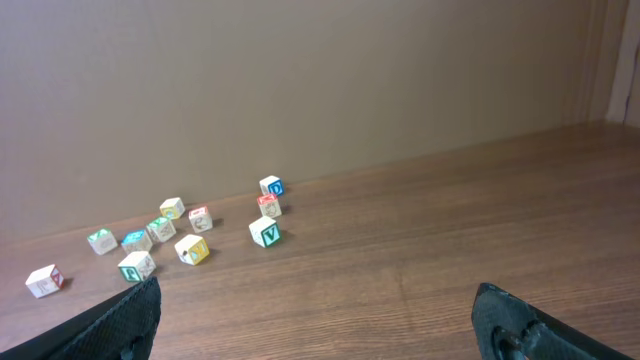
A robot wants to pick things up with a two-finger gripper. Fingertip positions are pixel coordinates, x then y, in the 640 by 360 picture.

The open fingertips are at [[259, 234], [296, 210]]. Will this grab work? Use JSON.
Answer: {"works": false, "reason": "finger_hits_object"}

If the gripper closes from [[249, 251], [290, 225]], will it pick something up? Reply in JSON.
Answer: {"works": true}

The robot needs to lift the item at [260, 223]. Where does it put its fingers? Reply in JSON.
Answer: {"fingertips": [[251, 245], [281, 226]]}

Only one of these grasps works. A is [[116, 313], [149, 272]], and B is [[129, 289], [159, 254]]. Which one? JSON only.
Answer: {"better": "B", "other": "finger_hits_object"}

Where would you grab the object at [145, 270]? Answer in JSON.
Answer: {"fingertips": [[111, 291], [170, 255]]}

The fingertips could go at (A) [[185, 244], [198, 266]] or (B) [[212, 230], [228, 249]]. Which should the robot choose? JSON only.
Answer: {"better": "A", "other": "misses"}

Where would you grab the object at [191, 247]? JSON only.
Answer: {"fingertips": [[175, 271], [213, 239]]}

